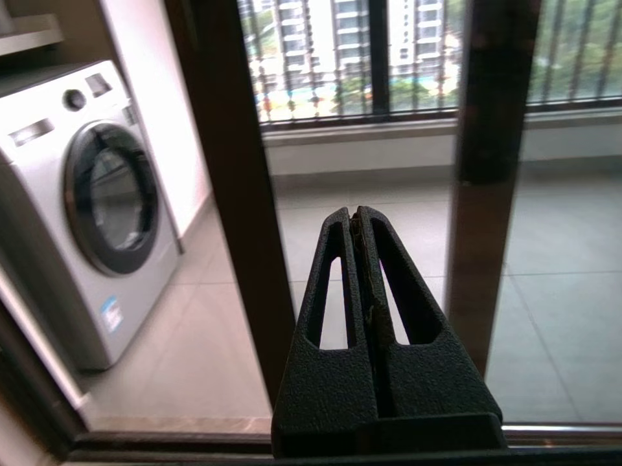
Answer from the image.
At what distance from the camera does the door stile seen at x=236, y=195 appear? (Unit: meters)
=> It's 0.576 meters away.
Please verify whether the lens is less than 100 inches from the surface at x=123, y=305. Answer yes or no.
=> yes
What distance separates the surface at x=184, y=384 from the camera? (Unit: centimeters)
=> Looks like 123.5 centimeters.
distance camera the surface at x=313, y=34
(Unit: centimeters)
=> Roughly 197.4 centimeters from the viewpoint.
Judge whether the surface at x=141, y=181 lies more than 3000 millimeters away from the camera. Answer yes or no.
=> no
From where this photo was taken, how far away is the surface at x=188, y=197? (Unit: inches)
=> It's roughly 68.6 inches from the lens.
